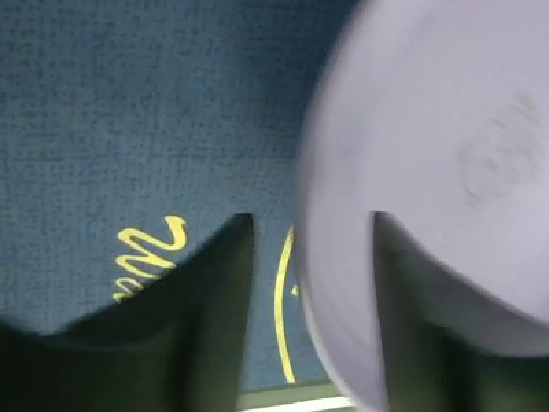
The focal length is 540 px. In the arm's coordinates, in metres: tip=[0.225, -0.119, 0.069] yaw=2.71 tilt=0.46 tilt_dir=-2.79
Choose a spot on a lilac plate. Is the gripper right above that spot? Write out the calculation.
Lilac plate: pixel (518, 100)
Where the gripper would land: (263, 138)
Offset right in the picture ≈ 0.092 m
Offset up in the picture ≈ 0.007 m
Picture right, in the arm's axes = (cos(yaw), sin(yaw)) = (cos(2.71), sin(2.71)) = (-0.908, 0.418)
Picture up, in the arm's axes = (-sin(yaw), cos(yaw)) = (-0.418, -0.908)
Move = offset right * picture right + offset up * picture up = 0.092 * (-0.908, 0.418) + 0.007 * (-0.418, -0.908) = (-0.086, 0.032) m
Goal = tip + move = (0.225, -0.119) + (-0.086, 0.032) = (0.139, -0.087) m
Length of the move = sqrt((-0.086)^2 + 0.032^2) = 0.092 m
Lined up (within 0.02 m)? 0.092 >= 0.02, so no
